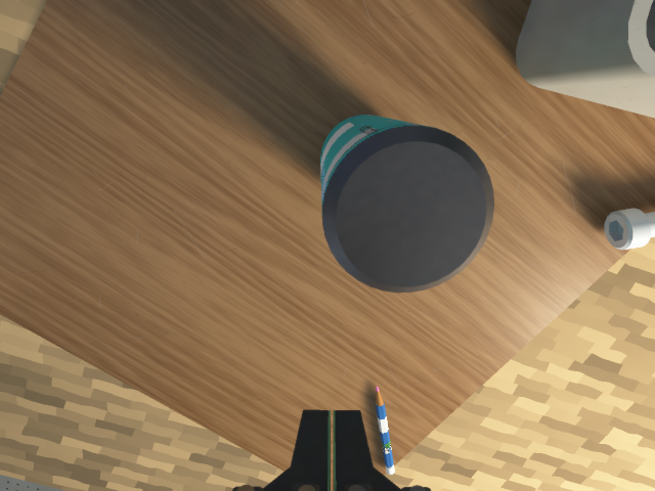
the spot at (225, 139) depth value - 23.9 centimetres
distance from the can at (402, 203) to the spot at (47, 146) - 23.0 centimetres
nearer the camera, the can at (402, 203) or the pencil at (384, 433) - the can
